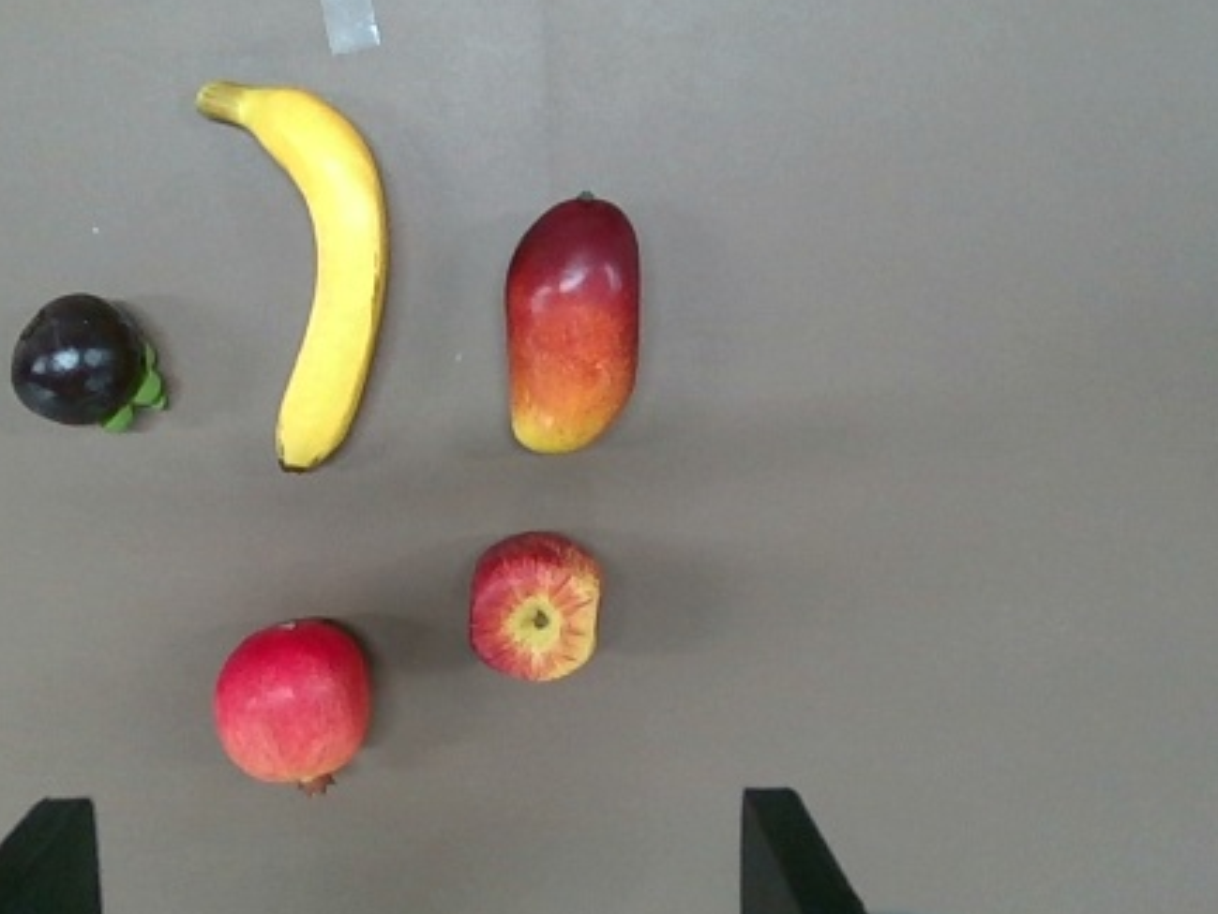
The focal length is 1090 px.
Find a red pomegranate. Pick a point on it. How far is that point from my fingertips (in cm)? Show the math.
Where the fingertips would meet: pixel (427, 817), depth ~ 16.4 cm
Red pomegranate: pixel (291, 701), depth ~ 51.3 cm
Forward = object depth - fingertip depth = 51.3 - 16.4 = 34.9 cm
Right of the fingertips ~ -8.6 cm
Down from the fingertips ~ 7.7 cm
Total distance = sqrt(forward**2 + right**2 + down**2) = sqrt(34.9**2 + (-8.6)**2 + 7.7**2) = 36.8 cm
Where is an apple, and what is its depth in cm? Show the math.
Pixel: (533, 603)
Opposite edges: (535, 532), (535, 679)
Apparent size = 679 - 532 = 147 px
Physical size ~ 6.9 cm
Distance from the camera = focal length * physical size / apparent size = 1090 * 6.9 / 147 = 51.2 cm
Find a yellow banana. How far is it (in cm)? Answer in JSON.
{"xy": [308, 139], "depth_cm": 50.2}
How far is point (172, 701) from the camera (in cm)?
58.8
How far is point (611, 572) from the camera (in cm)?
57.0
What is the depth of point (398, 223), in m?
0.538
